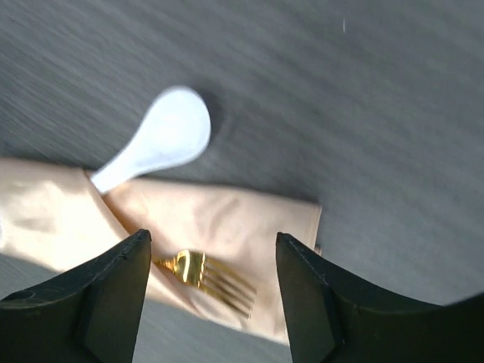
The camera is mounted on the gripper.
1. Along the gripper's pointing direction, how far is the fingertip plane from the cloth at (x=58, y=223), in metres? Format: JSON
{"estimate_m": 0.060}
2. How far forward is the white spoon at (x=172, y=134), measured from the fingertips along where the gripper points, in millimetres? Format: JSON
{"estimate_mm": 83}
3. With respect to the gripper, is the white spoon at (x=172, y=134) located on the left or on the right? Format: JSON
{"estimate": "left"}
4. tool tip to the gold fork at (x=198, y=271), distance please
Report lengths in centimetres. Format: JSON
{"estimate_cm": 8.6}
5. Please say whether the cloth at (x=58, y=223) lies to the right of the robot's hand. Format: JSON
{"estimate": false}
